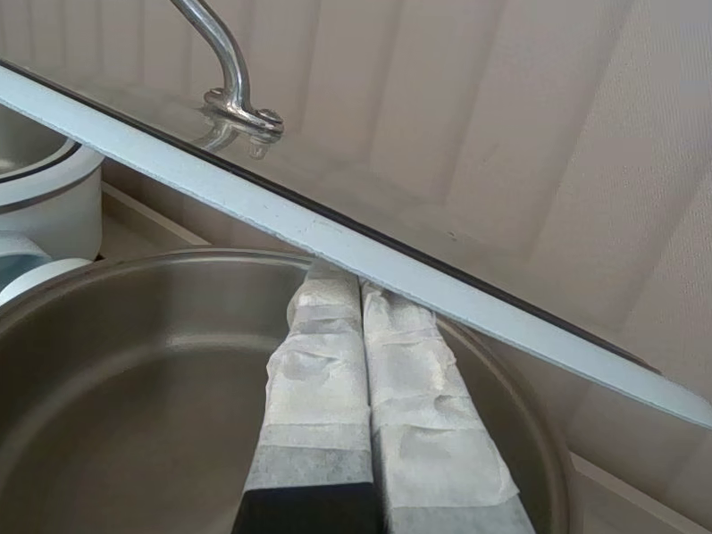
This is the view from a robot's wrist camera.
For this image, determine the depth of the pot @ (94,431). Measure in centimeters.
The camera is 35.5 cm from the pot @ (94,431).

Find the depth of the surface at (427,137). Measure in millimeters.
450 mm or so.

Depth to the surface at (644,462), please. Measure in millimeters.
425 mm from the camera.

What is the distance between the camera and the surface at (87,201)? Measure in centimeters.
49.6 cm, roughly.

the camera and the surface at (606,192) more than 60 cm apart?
No

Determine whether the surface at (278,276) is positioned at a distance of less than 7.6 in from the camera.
No

